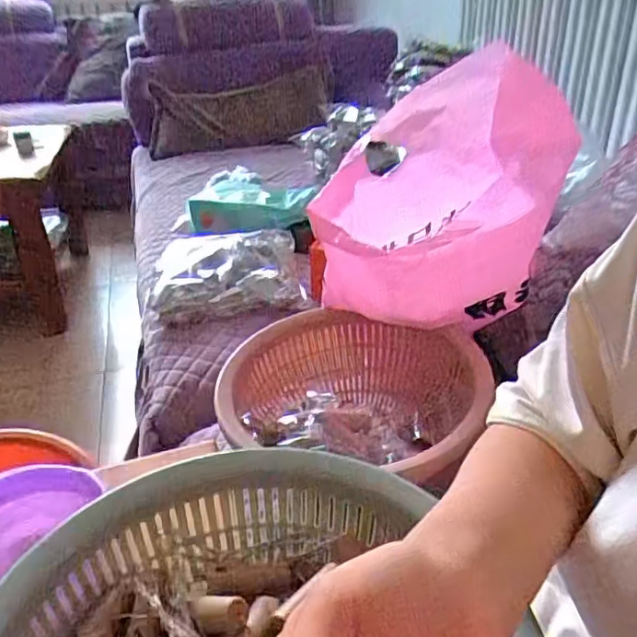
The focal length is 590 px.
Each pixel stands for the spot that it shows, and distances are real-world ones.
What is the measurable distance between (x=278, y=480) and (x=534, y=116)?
0.514m

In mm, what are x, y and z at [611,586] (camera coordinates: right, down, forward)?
(140, 128, 281)

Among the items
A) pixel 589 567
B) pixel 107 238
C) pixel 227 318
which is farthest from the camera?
pixel 107 238

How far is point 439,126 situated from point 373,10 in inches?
51.63

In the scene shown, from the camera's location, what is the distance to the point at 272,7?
146.7 centimetres

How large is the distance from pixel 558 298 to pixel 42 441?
2.328 ft

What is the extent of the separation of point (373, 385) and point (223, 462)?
1.201 ft

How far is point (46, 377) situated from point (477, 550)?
182.9cm

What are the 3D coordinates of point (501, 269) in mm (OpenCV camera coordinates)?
(191, -51, 616)

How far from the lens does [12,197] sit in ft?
5.713

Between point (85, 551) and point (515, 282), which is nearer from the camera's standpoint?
point (85, 551)

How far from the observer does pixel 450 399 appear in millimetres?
702

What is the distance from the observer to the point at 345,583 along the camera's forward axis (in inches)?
7.45

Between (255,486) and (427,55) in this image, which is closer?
(255,486)

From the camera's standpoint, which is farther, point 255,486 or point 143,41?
point 143,41

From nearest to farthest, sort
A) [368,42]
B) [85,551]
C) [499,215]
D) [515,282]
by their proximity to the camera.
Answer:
[85,551] → [499,215] → [515,282] → [368,42]

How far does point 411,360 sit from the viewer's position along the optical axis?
2.375 ft

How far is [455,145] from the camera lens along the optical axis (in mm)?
685

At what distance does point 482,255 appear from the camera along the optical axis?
0.582 metres

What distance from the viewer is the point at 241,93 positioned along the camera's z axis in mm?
1855

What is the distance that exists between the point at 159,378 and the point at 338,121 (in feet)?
2.684

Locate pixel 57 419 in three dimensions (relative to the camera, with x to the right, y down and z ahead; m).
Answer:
(-0.832, 0.321, 1.881)

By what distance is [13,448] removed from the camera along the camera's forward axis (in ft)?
2.646
